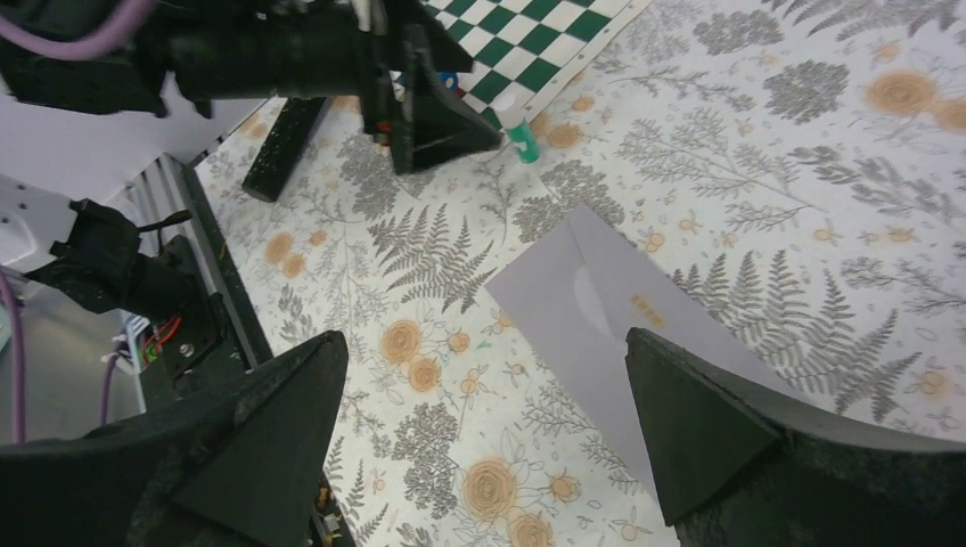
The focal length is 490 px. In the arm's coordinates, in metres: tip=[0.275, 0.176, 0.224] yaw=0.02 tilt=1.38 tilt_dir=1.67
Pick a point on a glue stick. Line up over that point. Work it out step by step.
Glue stick: pixel (508, 111)
Spot straight below the gripper: (612, 448)
Offset right in the image: about -0.062 m
Offset up in the image: about 0.319 m
Image right, in the arm's axes = (cos(yaw), sin(yaw)) = (cos(0.02), sin(0.02)) = (1.000, 0.020)
Image up, in the arm's axes = (-sin(yaw), cos(yaw)) = (-0.020, 1.000)
Move = offset right * image right + offset up * image up = -0.062 * (1.000, 0.020) + 0.319 * (-0.020, 1.000) = (-0.068, 0.318) m
New position = tip + move = (0.275, 0.176) + (-0.068, 0.318) = (0.207, 0.494) m
Distance to move = sqrt((-0.068)^2 + 0.318^2) = 0.325 m
Lined up to begin with (within 0.02 m)? 0.325 >= 0.02, so no
